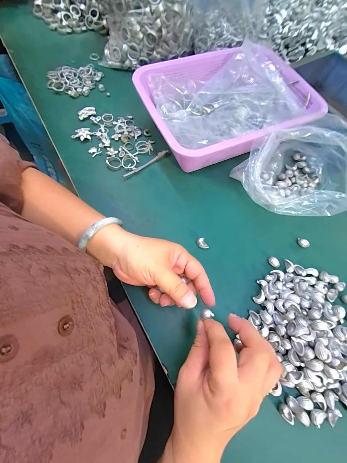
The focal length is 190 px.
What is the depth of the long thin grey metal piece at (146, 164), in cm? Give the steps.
Opposite edges: (124, 177), (168, 150)
Real size ≈ 9.8 cm
Size in pixels = √((168 - 124)² + (177 - 150)²) = 52 px
Depth = focal length × real size / size in pixels = 190 × 9.8 / 52 = 35.8 cm
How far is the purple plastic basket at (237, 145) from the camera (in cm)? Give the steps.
Opposite edges: (158, 128), (290, 65)
Real size ≈ 27.9 cm
Size in pixels = √((290 - 158)² + (128 - 65)²) = 146 px
Depth = focal length × real size / size in pixels = 190 × 27.9 / 146 = 36.3 cm
